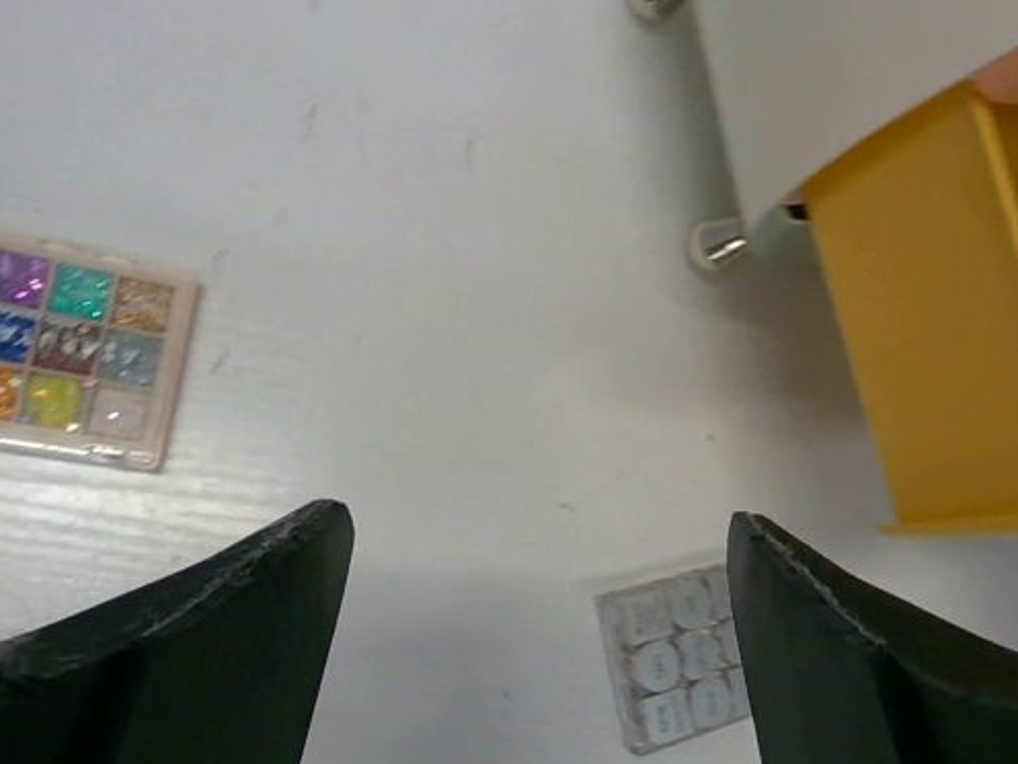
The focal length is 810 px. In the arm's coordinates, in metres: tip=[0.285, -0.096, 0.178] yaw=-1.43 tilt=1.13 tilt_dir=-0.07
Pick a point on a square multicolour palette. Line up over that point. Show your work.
Square multicolour palette: at (62, 346)
Going straight down, the gripper lands at: (369, 562)
Error right in the image ≈ -0.107 m
Error up in the image ≈ 0.068 m
Image right, in the arm's axes = (cos(yaw), sin(yaw)) = (cos(-1.43), sin(-1.43)) = (0.140, -0.990)
Image up, in the arm's axes = (-sin(yaw), cos(yaw)) = (0.990, 0.140)
Move = error right · image right + error up · image up = -0.107 · (0.140, -0.990) + 0.068 · (0.990, 0.140) = (0.052, 0.115) m
New position = tip + move = (0.285, -0.096) + (0.052, 0.115) = (0.337, 0.019) m
Length of the move = √(0.052² + 0.115²) = 0.126 m
Already lined up (within 0.02 m)? 0.126 ≥ 0.02, so no
